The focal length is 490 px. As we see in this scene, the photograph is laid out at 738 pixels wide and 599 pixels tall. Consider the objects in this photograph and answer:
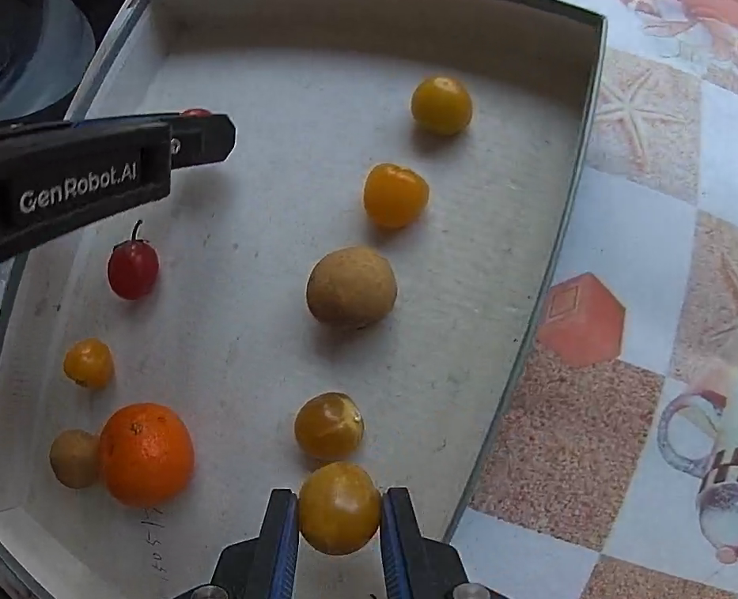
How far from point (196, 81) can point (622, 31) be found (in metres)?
0.193

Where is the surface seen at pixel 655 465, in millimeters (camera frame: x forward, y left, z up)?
(136, -98, -51)

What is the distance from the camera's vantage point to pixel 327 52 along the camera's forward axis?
0.191 m

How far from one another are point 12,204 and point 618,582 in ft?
0.644

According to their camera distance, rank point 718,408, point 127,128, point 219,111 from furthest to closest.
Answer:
point 219,111, point 718,408, point 127,128

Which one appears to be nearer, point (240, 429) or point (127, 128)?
point (127, 128)

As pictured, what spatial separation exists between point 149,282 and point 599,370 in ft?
0.553

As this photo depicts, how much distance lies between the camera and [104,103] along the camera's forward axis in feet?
0.648

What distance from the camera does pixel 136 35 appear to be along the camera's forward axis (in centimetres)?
19.8

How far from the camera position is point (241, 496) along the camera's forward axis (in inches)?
6.42

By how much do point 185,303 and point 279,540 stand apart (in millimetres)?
122

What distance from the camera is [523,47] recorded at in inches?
6.43

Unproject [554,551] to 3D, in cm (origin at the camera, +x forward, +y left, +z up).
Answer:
(13.9, -6.4, -8.2)

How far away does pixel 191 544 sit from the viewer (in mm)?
165

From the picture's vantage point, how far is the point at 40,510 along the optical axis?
191 millimetres

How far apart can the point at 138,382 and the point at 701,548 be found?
0.749 feet

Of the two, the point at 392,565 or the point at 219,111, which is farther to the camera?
the point at 219,111

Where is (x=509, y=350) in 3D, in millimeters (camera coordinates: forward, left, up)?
(153, -46, -16)

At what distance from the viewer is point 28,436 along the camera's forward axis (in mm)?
199

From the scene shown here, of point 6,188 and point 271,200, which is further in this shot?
point 271,200

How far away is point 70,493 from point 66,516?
0.014 meters

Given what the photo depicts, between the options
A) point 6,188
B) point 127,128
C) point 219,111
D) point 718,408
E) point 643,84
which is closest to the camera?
point 6,188

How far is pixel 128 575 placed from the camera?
0.558 feet
